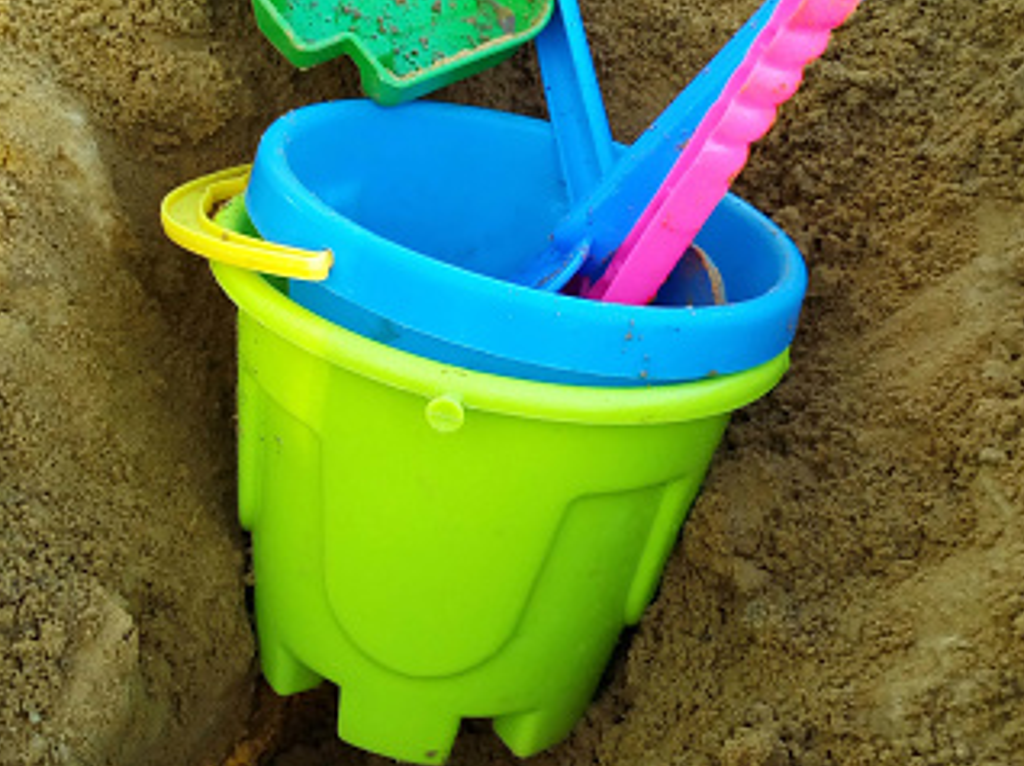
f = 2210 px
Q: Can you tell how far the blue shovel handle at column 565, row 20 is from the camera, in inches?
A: 29.0 inches.
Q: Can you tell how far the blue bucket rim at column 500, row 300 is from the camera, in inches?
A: 24.1 inches.
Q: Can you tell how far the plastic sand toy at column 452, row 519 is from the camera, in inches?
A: 25.2 inches.
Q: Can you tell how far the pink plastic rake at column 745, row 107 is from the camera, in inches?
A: 24.2 inches.
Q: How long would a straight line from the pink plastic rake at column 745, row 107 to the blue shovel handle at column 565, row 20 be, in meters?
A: 0.137 meters.
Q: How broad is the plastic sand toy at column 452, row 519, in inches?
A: 7.5 inches.
